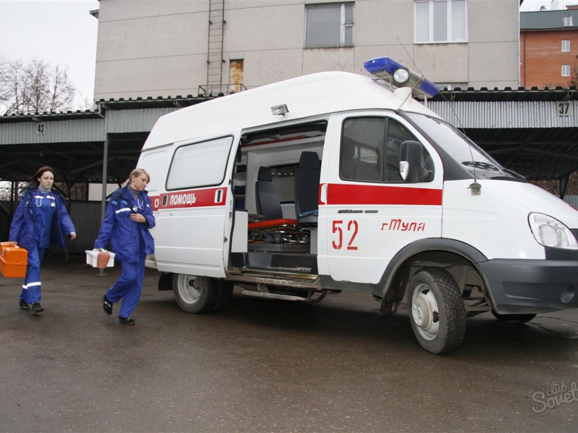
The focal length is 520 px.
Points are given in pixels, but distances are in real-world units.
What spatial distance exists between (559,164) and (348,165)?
12186 millimetres

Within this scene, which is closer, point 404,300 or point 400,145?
point 400,145

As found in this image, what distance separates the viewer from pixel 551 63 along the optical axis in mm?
50344

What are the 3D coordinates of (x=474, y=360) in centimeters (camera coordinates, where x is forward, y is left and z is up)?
(455, -159, -124)

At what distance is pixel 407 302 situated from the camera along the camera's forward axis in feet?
16.2

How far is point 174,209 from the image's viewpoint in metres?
6.95

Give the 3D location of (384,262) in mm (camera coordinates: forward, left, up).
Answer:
(4784, -867, -421)

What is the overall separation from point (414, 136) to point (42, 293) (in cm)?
698

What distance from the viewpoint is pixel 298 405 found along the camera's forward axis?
3.48 meters

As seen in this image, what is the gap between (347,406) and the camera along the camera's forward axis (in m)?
3.46

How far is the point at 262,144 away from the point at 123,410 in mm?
5016

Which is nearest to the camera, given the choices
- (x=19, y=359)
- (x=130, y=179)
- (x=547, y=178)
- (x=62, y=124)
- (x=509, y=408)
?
(x=509, y=408)

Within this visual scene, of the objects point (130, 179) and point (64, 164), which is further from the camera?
point (64, 164)

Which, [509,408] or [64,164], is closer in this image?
[509,408]

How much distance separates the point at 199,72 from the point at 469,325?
15.0m

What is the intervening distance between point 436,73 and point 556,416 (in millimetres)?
14796

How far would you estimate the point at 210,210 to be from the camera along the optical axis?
6408 mm

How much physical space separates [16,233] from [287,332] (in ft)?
11.8

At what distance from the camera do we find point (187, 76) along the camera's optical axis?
18.7 meters

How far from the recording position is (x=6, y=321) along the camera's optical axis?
19.8 feet

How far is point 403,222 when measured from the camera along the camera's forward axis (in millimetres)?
4687

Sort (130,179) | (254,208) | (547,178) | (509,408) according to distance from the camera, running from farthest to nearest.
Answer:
(547,178)
(254,208)
(130,179)
(509,408)

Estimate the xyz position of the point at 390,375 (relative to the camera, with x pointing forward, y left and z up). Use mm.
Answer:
(4118, -792, -1249)
